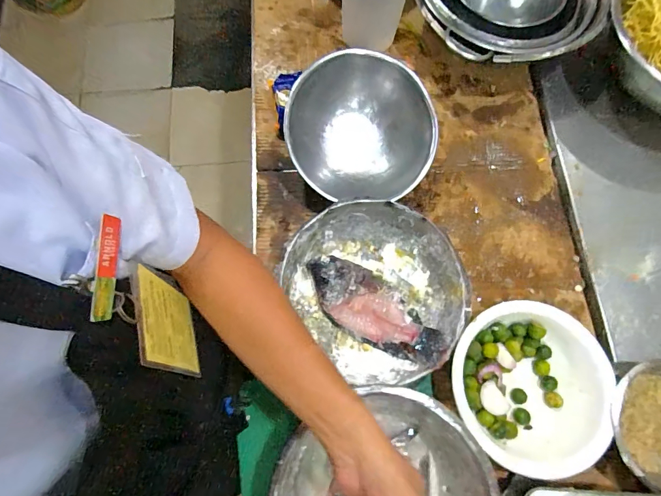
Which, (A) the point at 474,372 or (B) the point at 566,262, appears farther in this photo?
(B) the point at 566,262

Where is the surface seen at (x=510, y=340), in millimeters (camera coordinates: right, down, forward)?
(281, 144, 590)

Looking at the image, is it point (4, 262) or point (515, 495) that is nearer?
point (4, 262)

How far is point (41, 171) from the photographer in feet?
0.690

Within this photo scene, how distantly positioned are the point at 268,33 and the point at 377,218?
456 millimetres

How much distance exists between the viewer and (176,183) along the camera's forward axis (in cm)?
35.0

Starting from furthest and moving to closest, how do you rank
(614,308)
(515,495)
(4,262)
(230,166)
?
(230,166) → (614,308) → (515,495) → (4,262)

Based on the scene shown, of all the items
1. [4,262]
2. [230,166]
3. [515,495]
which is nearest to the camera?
[4,262]

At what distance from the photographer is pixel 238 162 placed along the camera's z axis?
5.139 ft

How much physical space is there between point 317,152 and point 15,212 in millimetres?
523

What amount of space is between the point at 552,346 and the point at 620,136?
1.395 feet

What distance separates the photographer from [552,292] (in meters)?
0.651

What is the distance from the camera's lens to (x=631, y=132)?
0.702 m

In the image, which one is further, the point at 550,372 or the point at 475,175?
the point at 475,175

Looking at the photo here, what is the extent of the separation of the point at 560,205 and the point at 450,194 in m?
0.202

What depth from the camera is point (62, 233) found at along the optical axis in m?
0.232

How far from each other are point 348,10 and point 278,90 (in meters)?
0.235

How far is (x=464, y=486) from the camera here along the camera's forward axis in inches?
19.64

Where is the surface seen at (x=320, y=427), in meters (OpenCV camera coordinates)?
(-0.010, 0.175, 0.369)

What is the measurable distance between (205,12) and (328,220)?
1663mm

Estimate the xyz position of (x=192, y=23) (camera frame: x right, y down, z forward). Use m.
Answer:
(-0.661, -1.072, 1.809)

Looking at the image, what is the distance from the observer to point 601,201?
0.689 meters

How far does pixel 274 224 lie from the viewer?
67.2 centimetres
